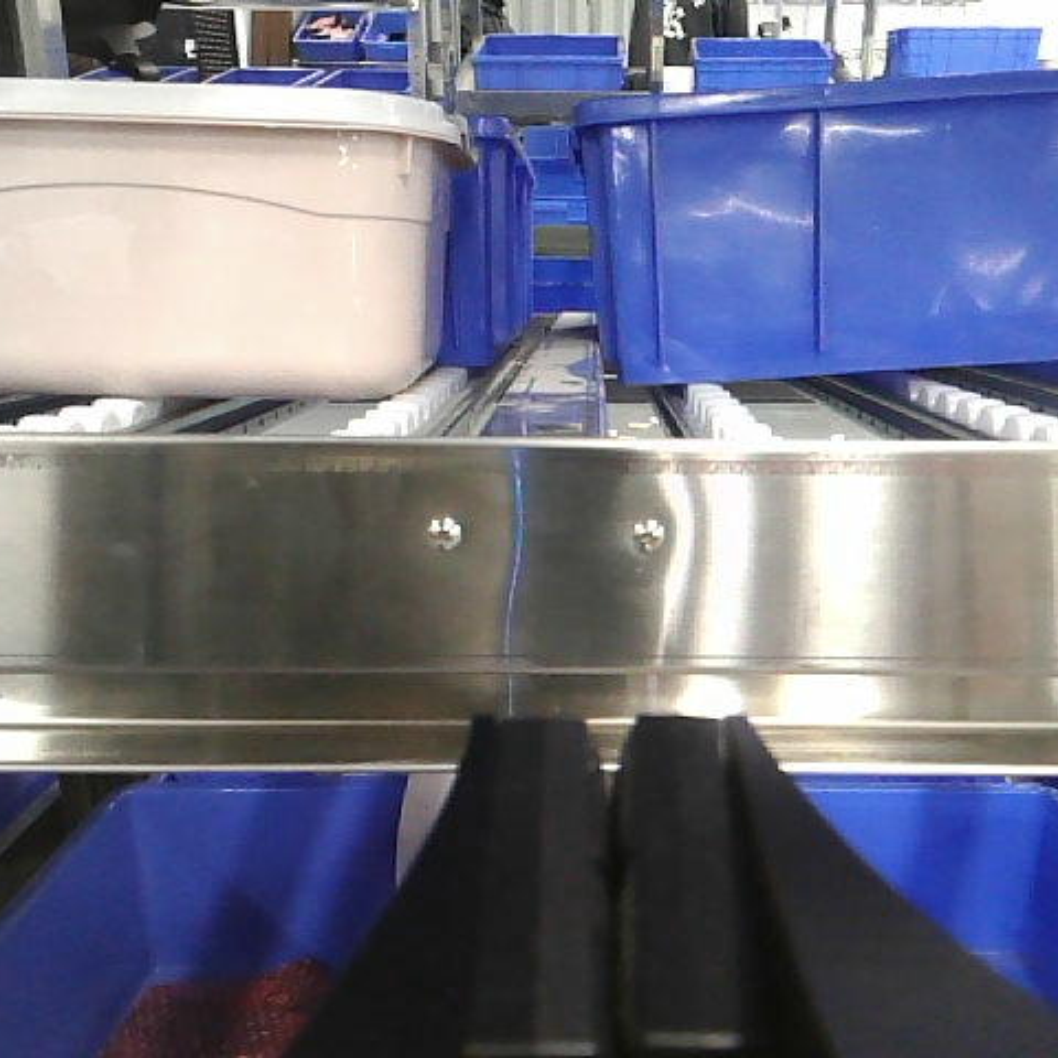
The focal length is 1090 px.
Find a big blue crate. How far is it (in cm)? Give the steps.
Location: (931, 221)
Opposite edges: (938, 79), (955, 365)
Span in pixels = √((955 − 938)² + (365 − 79)²) = 287 px
Actual span ≈ 16.8 cm
Depth = focal length × actual span / span in pixels = 1090 × 16.8 / 287 = 63.8 cm
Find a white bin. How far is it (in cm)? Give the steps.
Location: (170, 232)
Opposite edges: (175, 394), (181, 84)
Span in pixels = √((181 − 175)² + (394 − 84)²) = 310 px
Actual span ≈ 15.1 cm
Depth = focal length × actual span / span in pixels = 1090 × 15.1 / 310 = 53.1 cm
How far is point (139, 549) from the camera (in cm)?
30.8
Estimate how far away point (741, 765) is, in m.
0.100
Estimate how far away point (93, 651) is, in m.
0.317
